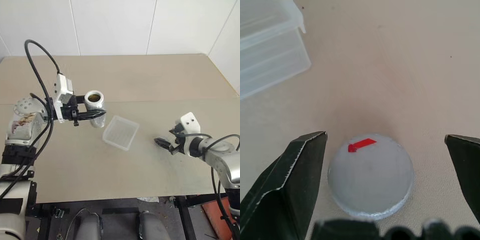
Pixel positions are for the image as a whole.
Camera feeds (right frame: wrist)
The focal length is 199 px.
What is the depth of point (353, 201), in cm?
9.5
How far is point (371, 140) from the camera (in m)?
0.113
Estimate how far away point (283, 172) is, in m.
0.061
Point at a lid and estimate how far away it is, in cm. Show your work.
Location: (370, 175)
Endpoints: (340, 207), (401, 146)
Apparent size = sqrt((401 - 340)^2 + (207 - 146)^2) = 86 px
True size: about 4.5 cm
Depth = focal length * true size / apparent size = 199 * 4.5 / 86 = 10.4 cm
